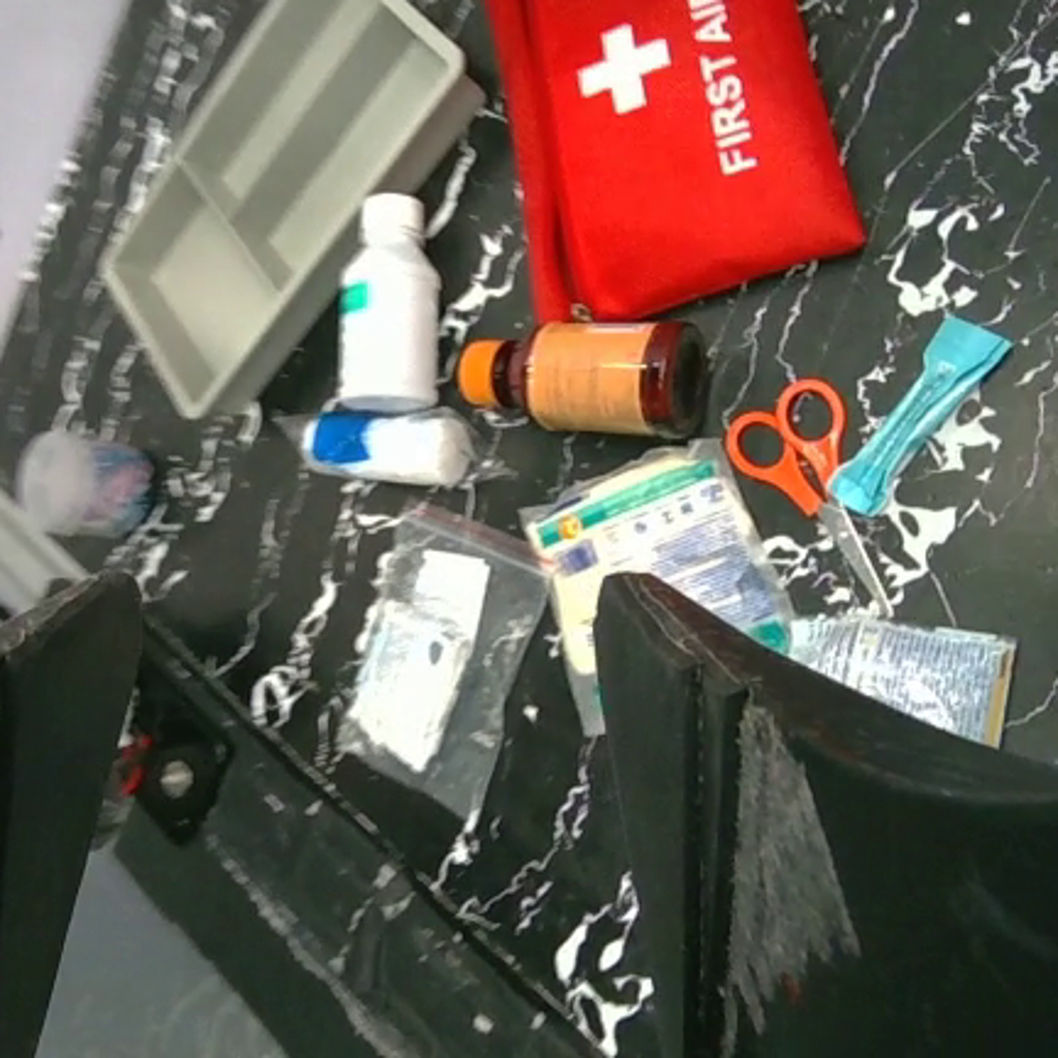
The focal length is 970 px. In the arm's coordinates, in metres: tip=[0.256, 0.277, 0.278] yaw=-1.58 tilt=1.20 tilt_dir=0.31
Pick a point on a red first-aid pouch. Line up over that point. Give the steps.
Red first-aid pouch: at (674, 145)
Spot straight below the gripper: (823, 634)
Error right in the picture ≈ -0.032 m
Error up in the picture ≈ 0.190 m
Picture right, in the arm's axes = (cos(yaw), sin(yaw)) = (cos(-1.58), sin(-1.58)) = (-0.009, -1.000)
Picture up, in the arm's axes = (-sin(yaw), cos(yaw)) = (1.000, -0.009)
Move = error right × picture right + error up × picture up = -0.032 × (-0.009, -1.000) + 0.190 × (1.000, -0.009) = (0.190, 0.030) m
Target = tip + move = (0.256, 0.277) + (0.190, 0.030) = (0.446, 0.307) m
Length of the move = √(0.190² + 0.030²) = 0.192 m
Lined up before the move (within 0.02 m)? 0.192 ≥ 0.02, so no
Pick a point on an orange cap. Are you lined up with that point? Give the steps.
Orange cap: at (473, 373)
Spot straight below the gripper: (823, 634)
Error right in the picture ≈ -0.125 m
Error up in the picture ≈ 0.113 m
Picture right, in the arm's axes = (cos(yaw), sin(yaw)) = (cos(-1.58), sin(-1.58)) = (-0.009, -1.000)
Picture up, in the arm's axes = (-sin(yaw), cos(yaw)) = (1.000, -0.009)
Move = error right × picture right + error up × picture up = -0.125 × (-0.009, -1.000) + 0.113 × (1.000, -0.009) = (0.114, 0.124) m
Target = tip + move = (0.256, 0.277) + (0.114, 0.124) = (0.370, 0.401) m
Length of the move = √(0.114² + 0.124²) = 0.168 m
Lined up (within 0.02 m)? 0.168 ≥ 0.02, so no
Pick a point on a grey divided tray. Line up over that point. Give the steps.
Grey divided tray: at (344, 96)
Spot straight below the gripper: (823, 634)
Error right in the picture ≈ -0.213 m
Error up in the picture ≈ 0.287 m
Picture right, in the arm's axes = (cos(yaw), sin(yaw)) = (cos(-1.58), sin(-1.58)) = (-0.009, -1.000)
Picture up, in the arm's axes = (-sin(yaw), cos(yaw)) = (1.000, -0.009)
Move = error right × picture right + error up × picture up = -0.213 × (-0.009, -1.000) + 0.287 × (1.000, -0.009) = (0.289, 0.210) m
Target = tip + move = (0.256, 0.277) + (0.289, 0.210) = (0.545, 0.487) m
Length of the move = √(0.289² + 0.210²) = 0.357 m
Lined up before the move (within 0.02 m)? 0.357 ≥ 0.02, so no
